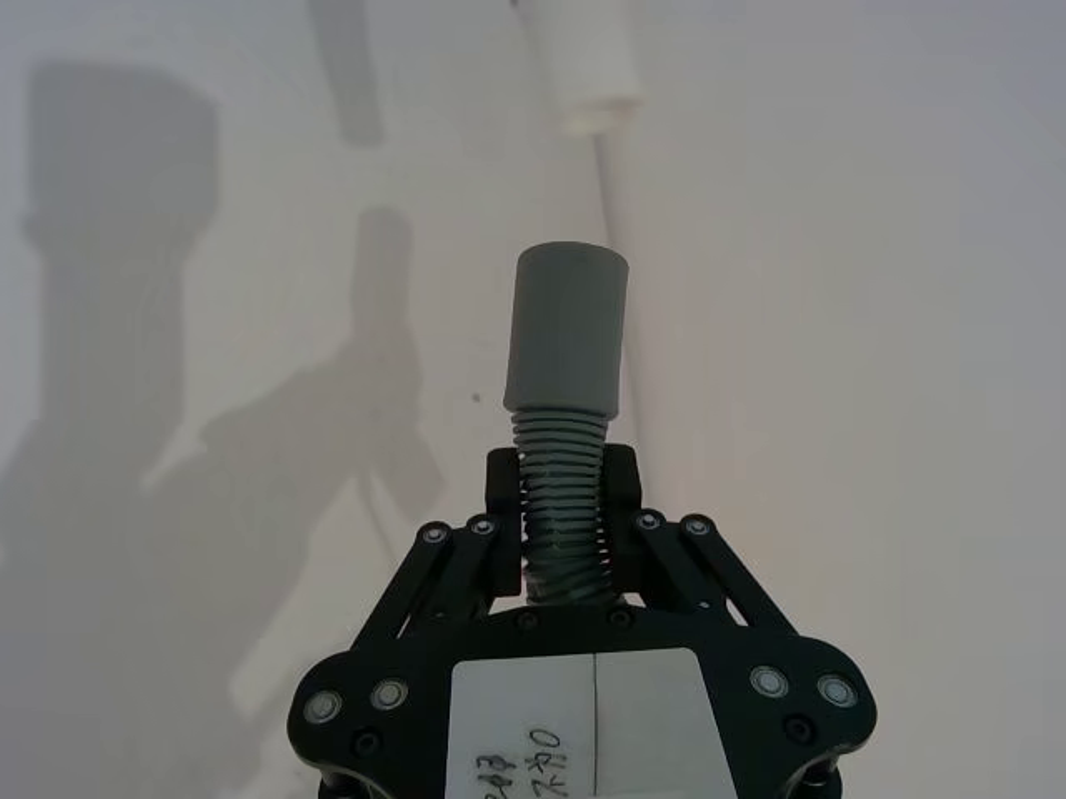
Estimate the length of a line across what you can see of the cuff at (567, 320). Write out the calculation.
Actual size ≈ 4.3 cm
Edge pixels: (560, 408), (574, 242)
Size in the image = √((574 − 560)² + (408 − 242)²) = 167 px
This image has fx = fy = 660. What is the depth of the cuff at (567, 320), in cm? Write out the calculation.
Depth = focal length × actual size ÷ size in the image = 660 × 4.3 ÷ 167 = 17.0 cm
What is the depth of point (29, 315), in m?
0.198
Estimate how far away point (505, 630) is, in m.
0.118
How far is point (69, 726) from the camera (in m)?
0.191
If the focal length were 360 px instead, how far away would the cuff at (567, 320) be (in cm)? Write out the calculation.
Depth = focal length × actual size ÷ size in the image = 360 × 4.3 ÷ 167 = 9.3 cm
